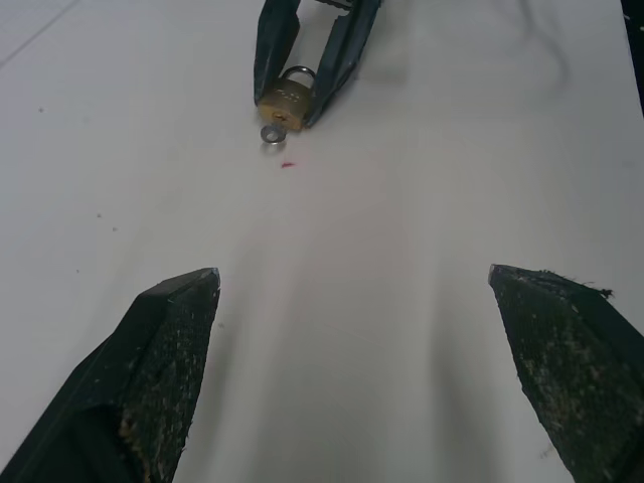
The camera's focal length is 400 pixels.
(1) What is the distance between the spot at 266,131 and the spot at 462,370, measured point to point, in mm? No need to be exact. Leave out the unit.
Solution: 146
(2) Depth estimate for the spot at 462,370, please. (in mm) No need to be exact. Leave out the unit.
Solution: 138
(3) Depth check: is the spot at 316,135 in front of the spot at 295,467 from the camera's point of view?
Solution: nope
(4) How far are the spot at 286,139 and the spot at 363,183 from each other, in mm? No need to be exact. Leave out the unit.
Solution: 50
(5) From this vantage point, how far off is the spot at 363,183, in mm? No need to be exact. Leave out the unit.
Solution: 186
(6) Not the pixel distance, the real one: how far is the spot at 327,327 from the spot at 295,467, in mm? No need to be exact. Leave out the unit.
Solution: 48
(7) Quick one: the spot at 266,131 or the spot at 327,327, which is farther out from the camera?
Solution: spot at 266,131
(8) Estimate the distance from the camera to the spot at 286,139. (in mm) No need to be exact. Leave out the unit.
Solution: 205
